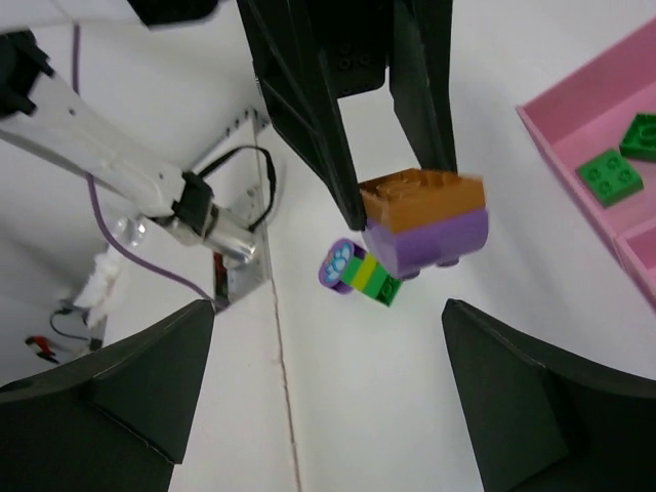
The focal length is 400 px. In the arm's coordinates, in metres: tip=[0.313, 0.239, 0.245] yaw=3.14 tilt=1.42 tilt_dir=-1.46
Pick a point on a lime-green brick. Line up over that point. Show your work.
Lime-green brick: pixel (354, 265)
Where the gripper would land: (522, 400)
Offset right in the image ≈ -0.141 m
Offset up in the image ≈ 0.160 m
Image right, in the arm's axes = (cos(yaw), sin(yaw)) = (cos(3.14), sin(3.14)) = (-1.000, 0.002)
Image up, in the arm's axes = (-sin(yaw), cos(yaw)) = (-0.002, -1.000)
Move = offset right × image right + offset up × image up = -0.141 × (-1.000, 0.002) + 0.160 × (-0.002, -1.000) = (0.141, -0.160) m
Goal = tip + move = (0.313, 0.239) + (0.141, -0.160) = (0.454, 0.079) m
Distance to move = √(0.141² + (-0.160)²) = 0.213 m
Lined up before the move (within 0.02 m)? 0.213 ≥ 0.02, so no
